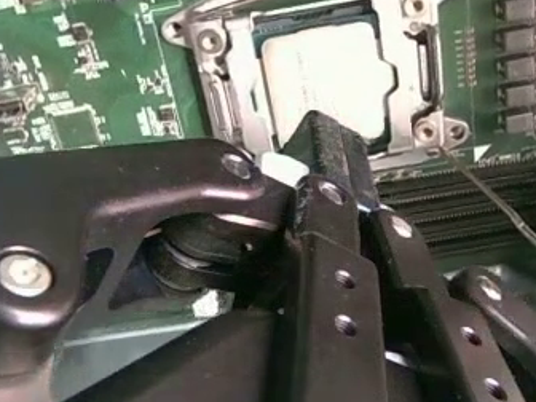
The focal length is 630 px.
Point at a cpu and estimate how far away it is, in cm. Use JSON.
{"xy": [324, 75], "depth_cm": 22.2}
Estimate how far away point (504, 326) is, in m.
0.109
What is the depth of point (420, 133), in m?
0.235
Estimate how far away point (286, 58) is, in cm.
22.0
